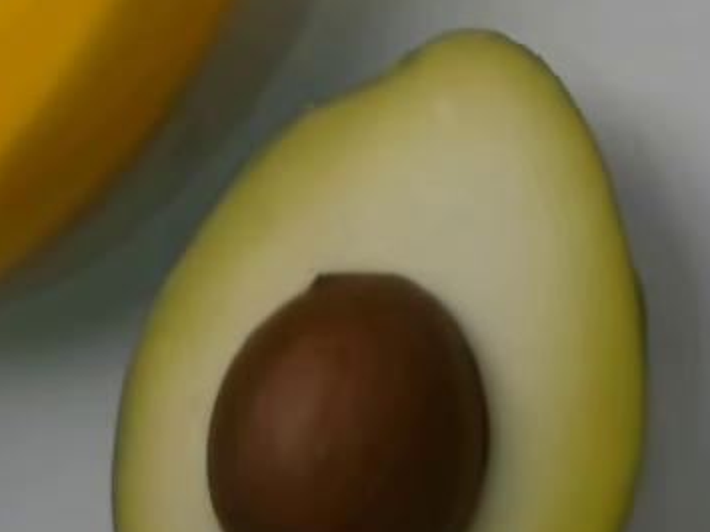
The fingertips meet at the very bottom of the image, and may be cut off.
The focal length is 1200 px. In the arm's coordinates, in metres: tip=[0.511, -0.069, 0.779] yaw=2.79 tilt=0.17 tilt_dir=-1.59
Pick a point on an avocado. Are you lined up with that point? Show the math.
Avocado: pixel (387, 397)
Going straight down, the gripper lands at: (421, 486)
Error right in the picture ≈ -0.004 m
Error up in the picture ≈ 0.009 m
Picture right, in the arm's axes = (cos(yaw), sin(yaw)) = (cos(2.79), sin(2.79)) = (-0.939, 0.344)
Picture up, in the arm's axes = (-sin(yaw), cos(yaw)) = (-0.344, -0.939)
Move = error right × picture right + error up × picture up = -0.004 × (-0.939, 0.344) + 0.009 × (-0.344, -0.939) = (0.001, -0.010) m
Goal = tip + move = (0.511, -0.069) + (0.001, -0.010) = (0.512, -0.079) m
Distance to move = √(0.001² + (-0.010)²) = 0.010 m
Lined up (within 0.02 m)? 0.010 < 0.02, so yes
